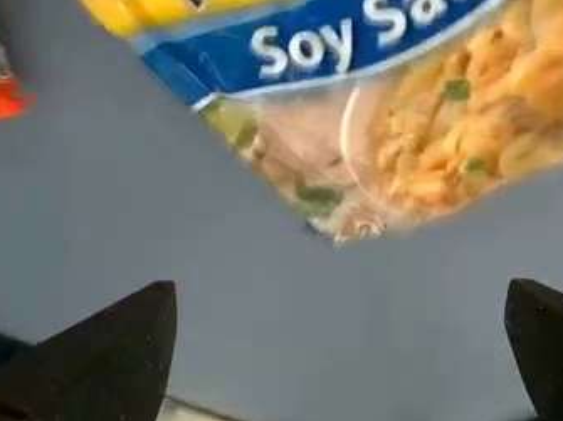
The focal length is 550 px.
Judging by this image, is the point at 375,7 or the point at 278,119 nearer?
the point at 375,7

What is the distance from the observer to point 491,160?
0.377ft

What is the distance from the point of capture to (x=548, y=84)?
0.325ft

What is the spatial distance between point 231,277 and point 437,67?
5.60 inches

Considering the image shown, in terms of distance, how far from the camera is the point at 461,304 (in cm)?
20.9

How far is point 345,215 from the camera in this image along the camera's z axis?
0.140 metres

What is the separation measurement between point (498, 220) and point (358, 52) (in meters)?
0.097

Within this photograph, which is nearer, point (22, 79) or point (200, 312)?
point (22, 79)

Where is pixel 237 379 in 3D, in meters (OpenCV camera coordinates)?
(-0.022, 0.088, 0.285)

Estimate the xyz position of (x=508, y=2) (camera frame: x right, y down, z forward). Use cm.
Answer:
(3.8, -3.5, 9.0)

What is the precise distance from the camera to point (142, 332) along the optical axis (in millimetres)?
89

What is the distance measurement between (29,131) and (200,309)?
0.337 ft

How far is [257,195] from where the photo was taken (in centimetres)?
18.7

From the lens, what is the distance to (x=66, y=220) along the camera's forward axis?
21.6 centimetres

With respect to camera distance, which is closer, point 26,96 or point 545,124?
point 545,124

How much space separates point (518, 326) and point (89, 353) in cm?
7.6

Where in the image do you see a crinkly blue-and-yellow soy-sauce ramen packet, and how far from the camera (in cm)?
(442, 69), 10.1 cm

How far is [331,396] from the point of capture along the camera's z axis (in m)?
0.281
